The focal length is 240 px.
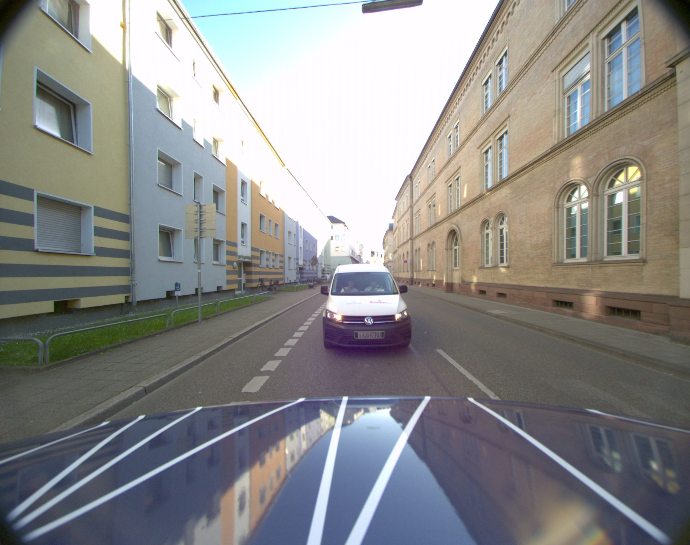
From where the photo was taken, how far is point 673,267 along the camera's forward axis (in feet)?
17.7

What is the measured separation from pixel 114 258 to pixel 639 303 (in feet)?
47.2

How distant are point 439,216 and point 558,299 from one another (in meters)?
14.1

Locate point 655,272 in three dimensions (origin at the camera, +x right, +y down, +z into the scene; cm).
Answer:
(736, 1, 574)

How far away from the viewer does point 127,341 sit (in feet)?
17.6

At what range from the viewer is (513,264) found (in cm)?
1105

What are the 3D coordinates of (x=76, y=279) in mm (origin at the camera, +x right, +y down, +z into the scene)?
(-6921, 171, 6306)

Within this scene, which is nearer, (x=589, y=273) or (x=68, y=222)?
(x=68, y=222)

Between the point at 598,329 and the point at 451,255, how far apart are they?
12.7 metres

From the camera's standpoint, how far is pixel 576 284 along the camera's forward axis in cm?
781

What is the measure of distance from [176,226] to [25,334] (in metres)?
5.51

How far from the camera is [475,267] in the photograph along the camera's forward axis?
14584 millimetres

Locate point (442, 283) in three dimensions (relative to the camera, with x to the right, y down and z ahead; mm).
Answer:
(8096, 951, 20213)

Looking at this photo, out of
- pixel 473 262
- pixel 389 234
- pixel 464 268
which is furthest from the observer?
pixel 389 234

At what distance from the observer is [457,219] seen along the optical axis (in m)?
17.3

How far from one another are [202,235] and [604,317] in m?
11.8

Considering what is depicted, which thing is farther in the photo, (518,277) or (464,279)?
(464,279)

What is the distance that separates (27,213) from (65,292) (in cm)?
191

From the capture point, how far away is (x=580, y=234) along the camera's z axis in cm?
793

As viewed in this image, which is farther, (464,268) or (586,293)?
(464,268)

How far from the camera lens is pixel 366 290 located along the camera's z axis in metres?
6.68

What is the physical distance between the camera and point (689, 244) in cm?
486

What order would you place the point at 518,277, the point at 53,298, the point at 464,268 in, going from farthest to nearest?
the point at 464,268 > the point at 518,277 > the point at 53,298
